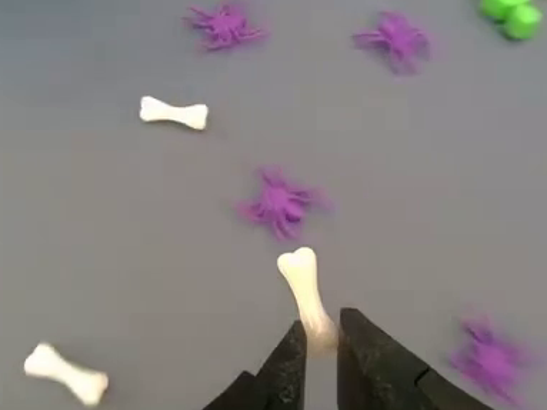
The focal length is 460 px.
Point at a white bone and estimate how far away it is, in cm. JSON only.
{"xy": [46, 365], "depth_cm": 13.9}
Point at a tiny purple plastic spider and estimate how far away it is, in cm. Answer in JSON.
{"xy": [490, 362], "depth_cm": 15.2}
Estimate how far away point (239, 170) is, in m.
0.172
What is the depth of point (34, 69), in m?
0.181
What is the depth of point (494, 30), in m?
0.211
